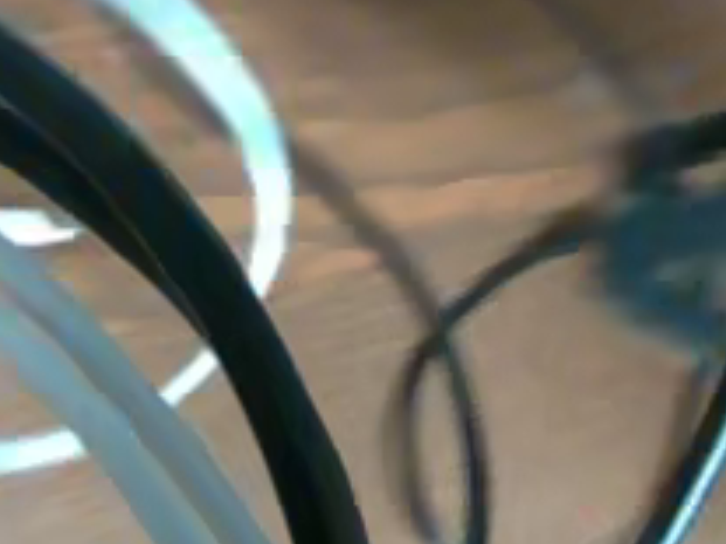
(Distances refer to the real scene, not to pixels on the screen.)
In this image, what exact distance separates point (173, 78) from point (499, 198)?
5.17 inches

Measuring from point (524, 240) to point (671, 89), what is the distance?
112 mm

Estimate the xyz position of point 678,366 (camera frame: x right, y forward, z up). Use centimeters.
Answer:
(12.6, 45.6, -3.7)

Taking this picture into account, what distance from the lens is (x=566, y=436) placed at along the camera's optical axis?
41.8cm

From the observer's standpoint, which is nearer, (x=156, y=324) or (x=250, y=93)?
(x=156, y=324)

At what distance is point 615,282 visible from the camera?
0.216 m

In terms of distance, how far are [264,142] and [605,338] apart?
15.7cm

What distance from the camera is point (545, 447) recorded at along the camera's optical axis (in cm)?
41.3

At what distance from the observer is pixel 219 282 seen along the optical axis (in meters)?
0.091

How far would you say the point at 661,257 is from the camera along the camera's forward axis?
212 mm

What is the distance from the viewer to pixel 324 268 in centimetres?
37.3

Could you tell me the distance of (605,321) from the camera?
0.438 meters

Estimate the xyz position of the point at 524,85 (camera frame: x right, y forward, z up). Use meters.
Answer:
(0.061, 0.433, 0.071)

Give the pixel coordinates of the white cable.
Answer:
(261, 149)

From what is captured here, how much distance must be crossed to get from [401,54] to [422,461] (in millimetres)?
142

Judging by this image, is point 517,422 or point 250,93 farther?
point 517,422

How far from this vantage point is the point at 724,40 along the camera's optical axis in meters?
0.503

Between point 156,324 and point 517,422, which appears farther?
point 517,422
